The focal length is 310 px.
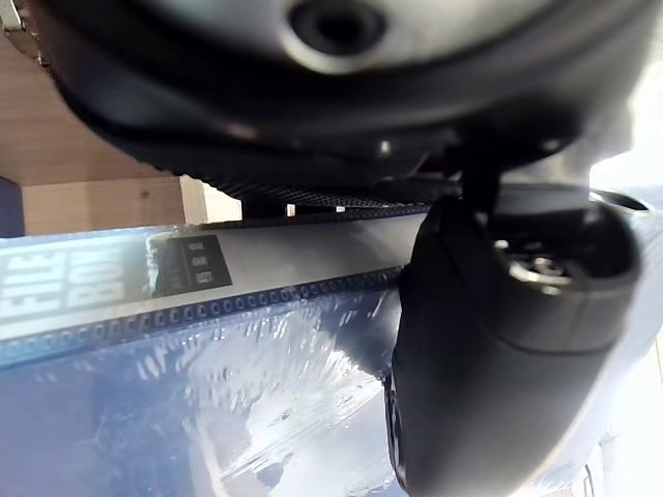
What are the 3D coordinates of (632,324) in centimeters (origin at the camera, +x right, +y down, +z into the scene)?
(10.3, 2.1, 11.0)

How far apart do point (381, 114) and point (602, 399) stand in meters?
0.15

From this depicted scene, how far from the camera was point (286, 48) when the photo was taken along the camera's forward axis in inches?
1.66

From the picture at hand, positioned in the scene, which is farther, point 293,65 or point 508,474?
point 508,474

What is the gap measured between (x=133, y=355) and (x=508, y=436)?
0.262 feet

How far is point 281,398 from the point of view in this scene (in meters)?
0.09

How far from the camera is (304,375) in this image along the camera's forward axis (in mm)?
86

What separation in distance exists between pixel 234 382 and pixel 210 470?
0.04 m

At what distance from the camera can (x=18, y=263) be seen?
0.223 feet

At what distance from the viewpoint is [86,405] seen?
0.07 m

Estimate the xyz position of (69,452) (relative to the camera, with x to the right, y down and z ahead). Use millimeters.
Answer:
(-64, 44, 71)

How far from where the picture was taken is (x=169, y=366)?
0.07 meters

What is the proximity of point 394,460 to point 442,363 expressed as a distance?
58 mm

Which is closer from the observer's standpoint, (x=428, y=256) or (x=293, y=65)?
(x=293, y=65)

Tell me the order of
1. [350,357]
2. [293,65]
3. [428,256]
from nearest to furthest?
[293,65]
[428,256]
[350,357]

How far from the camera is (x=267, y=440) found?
9.4 cm

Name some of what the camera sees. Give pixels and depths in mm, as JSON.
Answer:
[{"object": "folder", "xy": [208, 415], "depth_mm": 80}]

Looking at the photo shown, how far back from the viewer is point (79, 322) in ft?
0.20
